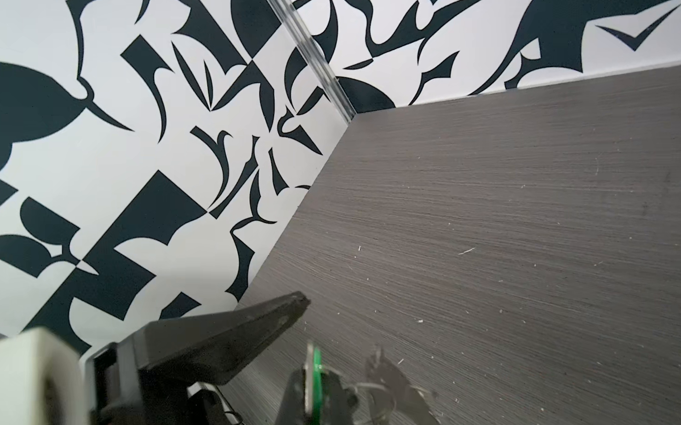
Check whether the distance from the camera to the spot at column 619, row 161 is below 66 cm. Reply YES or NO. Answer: YES.
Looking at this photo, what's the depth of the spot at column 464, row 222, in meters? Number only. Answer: 0.501
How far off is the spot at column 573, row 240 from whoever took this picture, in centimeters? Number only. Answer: 40.5
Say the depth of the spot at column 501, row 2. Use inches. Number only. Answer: 21.4
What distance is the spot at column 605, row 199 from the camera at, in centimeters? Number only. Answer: 41.6
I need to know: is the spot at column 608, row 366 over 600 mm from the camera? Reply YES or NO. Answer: NO.
